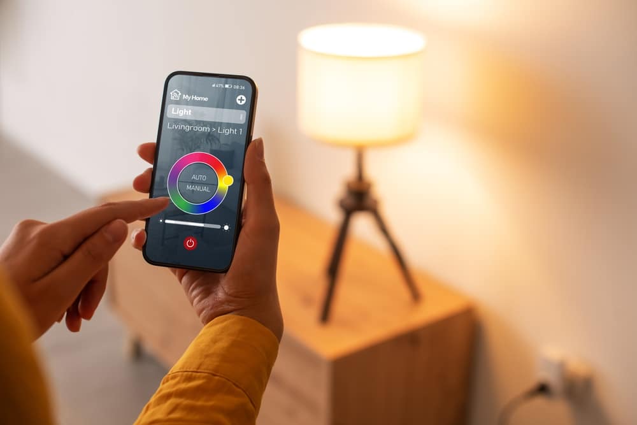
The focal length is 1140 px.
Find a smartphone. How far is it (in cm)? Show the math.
Pixel: (200, 170)
Edges: (186, 267), (213, 74)
Apparent size = sqrt((213 - 186)^2 + (267 - 74)^2) = 195 px
Actual size ≈ 15.3 cm
Distance from the camera = focal length * actual size / apparent size = 1140 * 15.3 / 195 = 89.4 cm
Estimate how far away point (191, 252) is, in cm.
91.0
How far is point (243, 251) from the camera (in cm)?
90.7
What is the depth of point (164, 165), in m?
0.899
